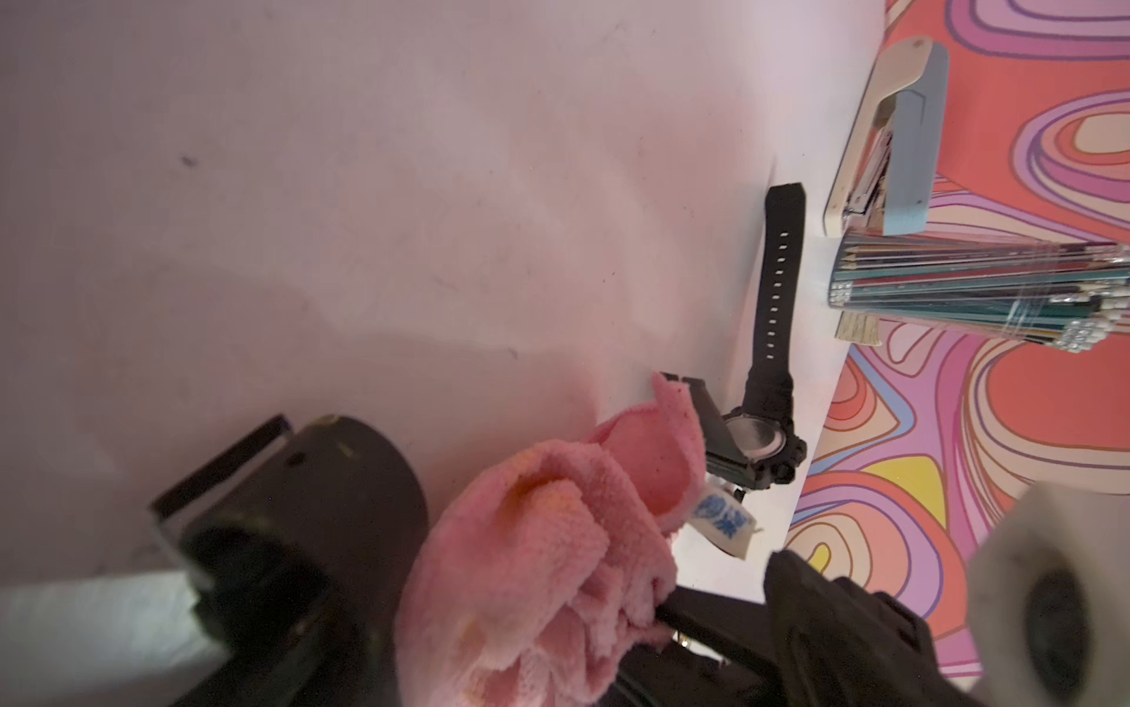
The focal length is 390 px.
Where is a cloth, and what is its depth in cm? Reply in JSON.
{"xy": [543, 570], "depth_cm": 8.5}
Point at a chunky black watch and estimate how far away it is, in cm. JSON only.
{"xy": [755, 450], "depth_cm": 21.7}
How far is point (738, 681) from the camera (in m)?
0.108
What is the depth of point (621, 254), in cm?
13.8
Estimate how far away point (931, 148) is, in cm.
30.1
